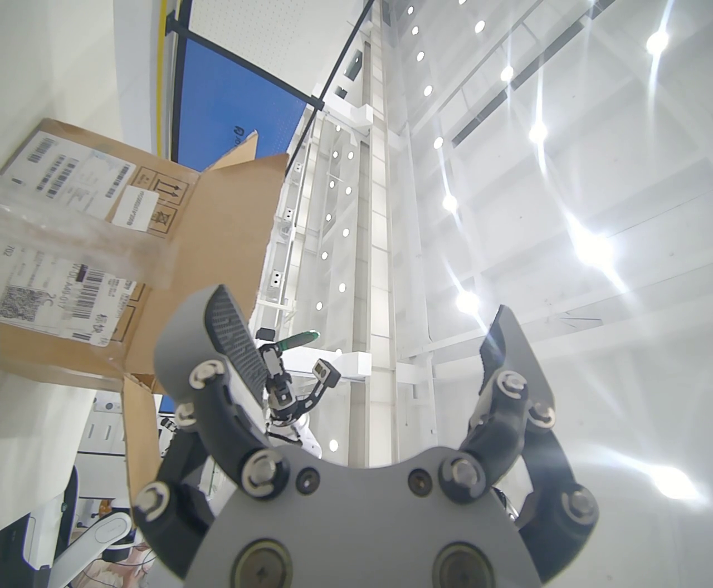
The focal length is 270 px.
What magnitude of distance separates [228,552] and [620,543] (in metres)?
4.464

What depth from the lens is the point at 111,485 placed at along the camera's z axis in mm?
2106

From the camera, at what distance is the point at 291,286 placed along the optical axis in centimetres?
667.1

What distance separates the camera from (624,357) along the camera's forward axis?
281.1cm

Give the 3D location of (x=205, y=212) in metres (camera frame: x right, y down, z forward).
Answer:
(-0.159, -0.082, 0.262)

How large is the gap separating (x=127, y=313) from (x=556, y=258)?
4244 mm

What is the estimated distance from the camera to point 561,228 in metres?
3.320

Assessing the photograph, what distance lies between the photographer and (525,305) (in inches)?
156.12

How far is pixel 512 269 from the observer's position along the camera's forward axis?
12.553 ft

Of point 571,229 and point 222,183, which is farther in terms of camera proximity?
point 571,229

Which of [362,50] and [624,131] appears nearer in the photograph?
[624,131]

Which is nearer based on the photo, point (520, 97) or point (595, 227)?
point (595, 227)

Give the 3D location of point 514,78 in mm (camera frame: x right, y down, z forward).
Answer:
(2337, -3371, 3914)

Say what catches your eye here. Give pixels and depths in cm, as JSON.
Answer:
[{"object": "box", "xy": [210, 221], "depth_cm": 25.6}]

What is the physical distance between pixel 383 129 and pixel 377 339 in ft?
15.632

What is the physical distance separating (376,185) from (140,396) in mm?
6025

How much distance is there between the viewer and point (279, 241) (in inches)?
263.78

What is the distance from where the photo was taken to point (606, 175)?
9.908ft
